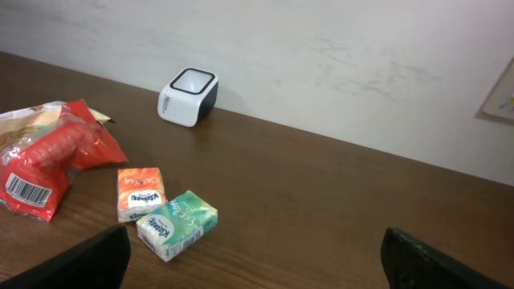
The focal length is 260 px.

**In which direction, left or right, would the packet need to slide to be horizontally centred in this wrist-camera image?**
Right

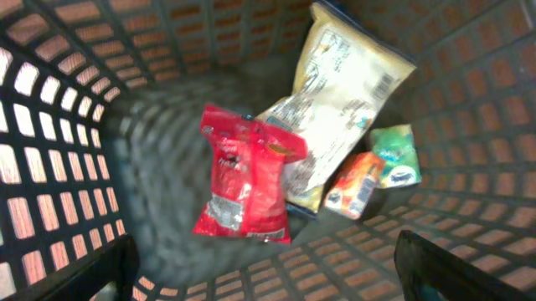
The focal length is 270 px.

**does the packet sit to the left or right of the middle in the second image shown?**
Right

